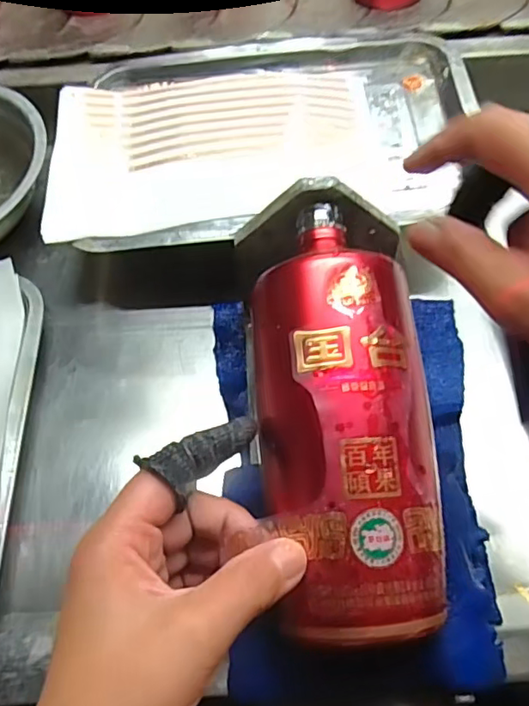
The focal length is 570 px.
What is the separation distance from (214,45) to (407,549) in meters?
0.473

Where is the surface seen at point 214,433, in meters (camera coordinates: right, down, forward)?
(-0.022, 0.036, 0.252)

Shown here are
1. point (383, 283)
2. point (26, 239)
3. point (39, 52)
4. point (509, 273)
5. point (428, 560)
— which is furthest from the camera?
point (39, 52)

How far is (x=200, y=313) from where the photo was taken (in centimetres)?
42.1

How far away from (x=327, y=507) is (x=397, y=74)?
0.386 m

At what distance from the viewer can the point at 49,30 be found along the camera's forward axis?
56.4 centimetres

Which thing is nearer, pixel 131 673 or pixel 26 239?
pixel 131 673

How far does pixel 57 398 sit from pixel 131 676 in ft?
0.793

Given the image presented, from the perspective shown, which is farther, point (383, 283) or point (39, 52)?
point (39, 52)

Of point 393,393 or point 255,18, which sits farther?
point 255,18

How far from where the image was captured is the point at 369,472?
0.771 ft

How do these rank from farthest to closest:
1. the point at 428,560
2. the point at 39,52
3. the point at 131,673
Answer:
the point at 39,52 → the point at 428,560 → the point at 131,673

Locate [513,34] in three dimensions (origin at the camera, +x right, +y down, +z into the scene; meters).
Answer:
(0.230, -0.294, 0.524)

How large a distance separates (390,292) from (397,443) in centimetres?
7.3

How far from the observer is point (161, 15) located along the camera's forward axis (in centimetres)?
56.7

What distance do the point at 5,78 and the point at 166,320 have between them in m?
0.279

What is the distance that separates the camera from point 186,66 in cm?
49.0

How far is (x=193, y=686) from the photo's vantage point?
7.52 inches

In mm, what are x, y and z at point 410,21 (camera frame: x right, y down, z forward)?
(139, -315, 538)

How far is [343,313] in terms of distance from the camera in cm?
25.4

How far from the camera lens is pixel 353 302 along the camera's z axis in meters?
0.255

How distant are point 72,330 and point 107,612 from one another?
0.852 ft

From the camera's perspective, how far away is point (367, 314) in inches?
10.03
